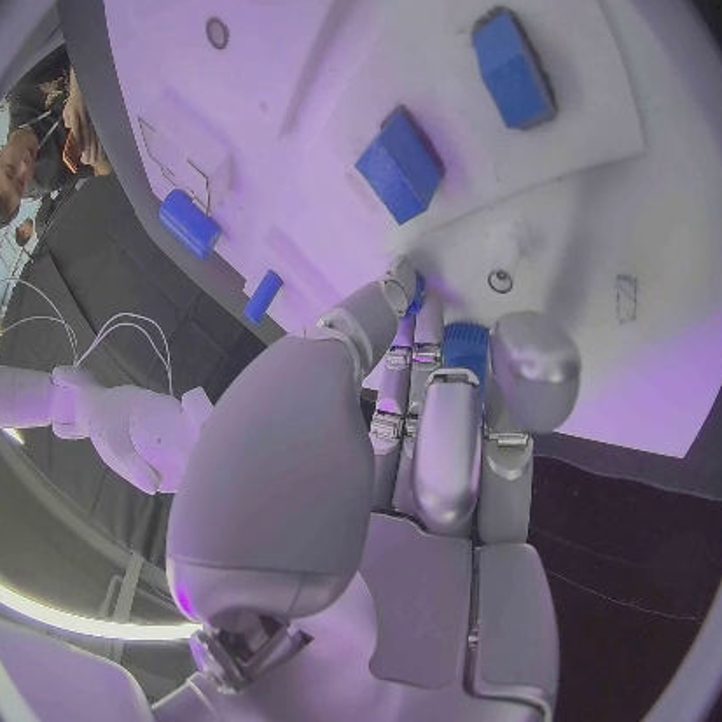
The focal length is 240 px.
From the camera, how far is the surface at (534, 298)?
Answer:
about 85 millimeters
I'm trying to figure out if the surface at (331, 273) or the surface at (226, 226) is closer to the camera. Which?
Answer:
the surface at (331, 273)
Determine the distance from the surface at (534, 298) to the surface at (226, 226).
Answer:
about 239 millimeters
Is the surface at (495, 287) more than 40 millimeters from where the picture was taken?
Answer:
yes
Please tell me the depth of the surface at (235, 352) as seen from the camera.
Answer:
about 983 millimeters
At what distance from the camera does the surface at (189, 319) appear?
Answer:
about 881 millimeters
